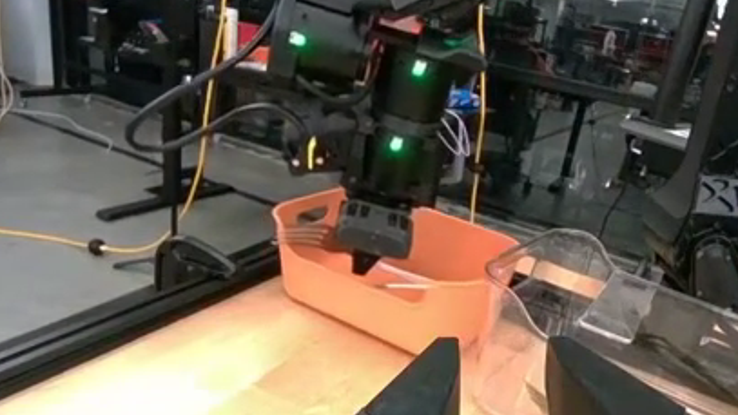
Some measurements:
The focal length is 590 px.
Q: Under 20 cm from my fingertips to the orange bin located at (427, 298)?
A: nope
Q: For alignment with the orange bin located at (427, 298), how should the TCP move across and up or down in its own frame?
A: 2.5 cm to the left, 12.8 cm down
